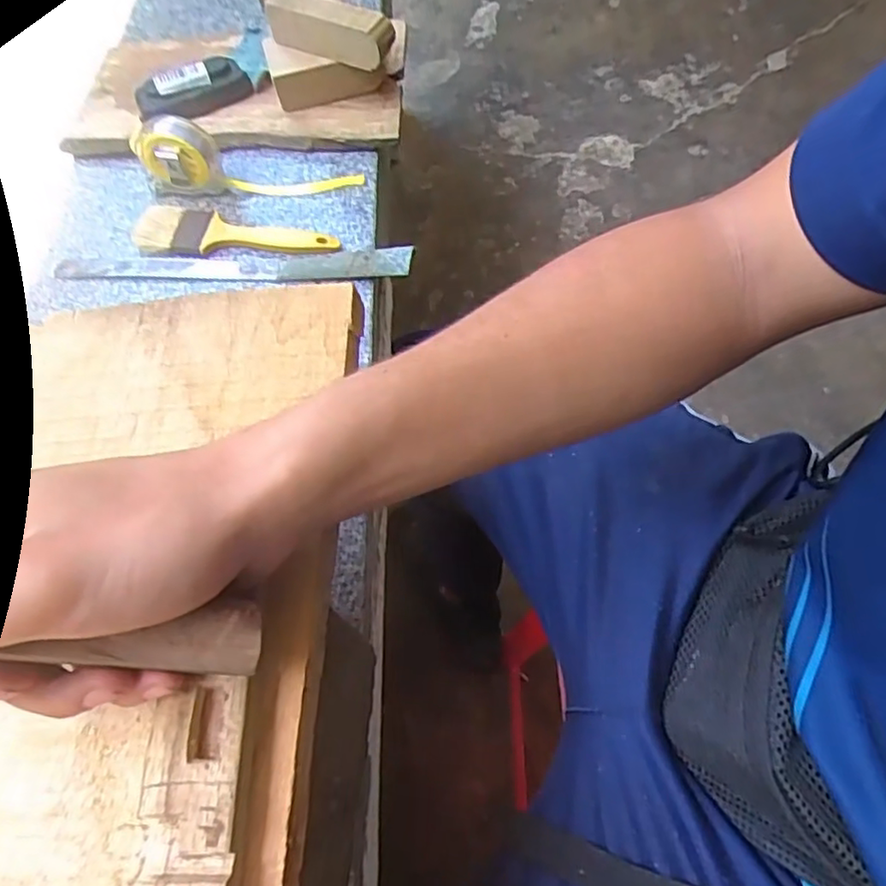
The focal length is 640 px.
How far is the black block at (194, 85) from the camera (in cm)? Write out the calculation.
Edges: (137, 106), (247, 75)
Physical size parallel to the image plane: about 11.0 cm
Size in the image = sqrt((247 - 137)^2 + (106 - 75)^2) = 114 px
Depth = focal length * physical size / size in the image = 640 * 11.0 / 114 = 61.8 cm
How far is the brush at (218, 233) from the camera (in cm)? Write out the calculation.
Edges: (132, 232), (337, 238)
Physical size parallel to the image plane: about 17.3 cm
Size in the image = sqrt((337 - 132)^2 + (238 - 232)^2) = 205 px
Depth = focal length * physical size / size in the image = 640 * 17.3 / 205 = 54.0 cm
